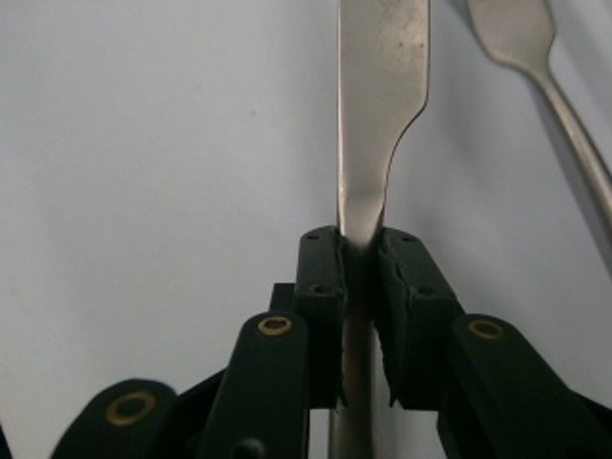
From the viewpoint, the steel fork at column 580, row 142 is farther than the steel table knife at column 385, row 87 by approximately 3.8 centimeters.
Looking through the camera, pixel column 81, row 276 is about 15.0 centimeters away.
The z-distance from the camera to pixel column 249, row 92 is 14.5 centimeters.
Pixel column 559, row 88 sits 13.0 centimeters from the camera.
